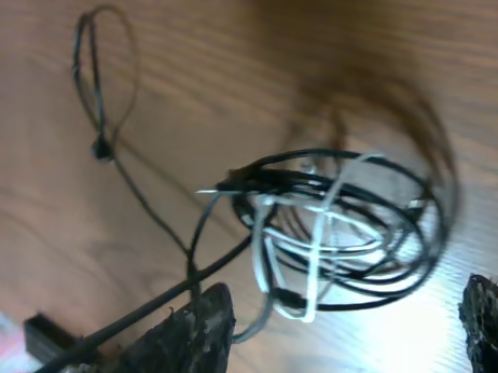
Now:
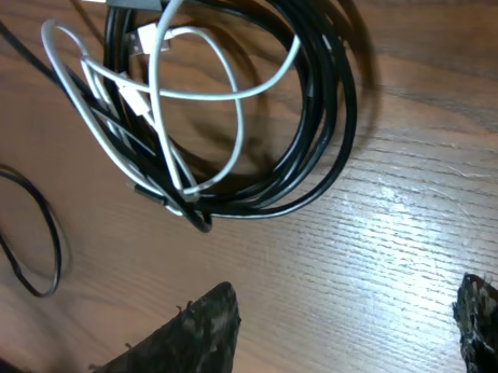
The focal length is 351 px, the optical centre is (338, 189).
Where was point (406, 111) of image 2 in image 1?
[479, 175]
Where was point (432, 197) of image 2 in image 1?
[487, 233]
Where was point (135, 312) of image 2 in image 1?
hidden
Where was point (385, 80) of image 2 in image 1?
[468, 154]
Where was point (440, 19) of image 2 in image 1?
out of view
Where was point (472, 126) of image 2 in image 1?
out of view
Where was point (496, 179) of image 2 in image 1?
out of view
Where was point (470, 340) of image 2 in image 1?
on the gripper
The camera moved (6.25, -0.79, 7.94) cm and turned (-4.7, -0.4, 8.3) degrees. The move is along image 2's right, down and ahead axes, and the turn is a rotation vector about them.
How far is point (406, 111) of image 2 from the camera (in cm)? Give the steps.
In image 1: (479, 175)
Lens distortion: small
With the camera's turn undone = (479, 175) rotated by (4.7, 0.4, -8.3) degrees = (478, 125)
Disparity in x = 478 − 406 = 72 px
Pixels from centre = 478 − 338 = 140 px
Depth = (focal length × move right − pixels from centre × move ahead) ÷ disparity = (351 × 6.25 − 140 × 7.94) ÷ 72 = (2193.75 − 1111.6) ÷ 72 = 1082.15 ÷ 72 = 15.0 cm
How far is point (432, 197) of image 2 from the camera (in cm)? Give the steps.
In image 1: (487, 233)
Lens distortion: small
With the camera's turn undone = (487, 233) rotated by (4.7, 0.4, -8.3) degrees = (492, 182)
Disparity in x = 492 − 432 = 60 px
Pixels from centre = 492 − 338 = 154 px
Depth = (focal length × move right − pixels from centre × move ahead) ÷ disparity = (351 × 6.25 − 154 × 7.94) ÷ 60 = (2193.75 − 1222.76) ÷ 60 = 970.99 ÷ 60 = 16.2 cm
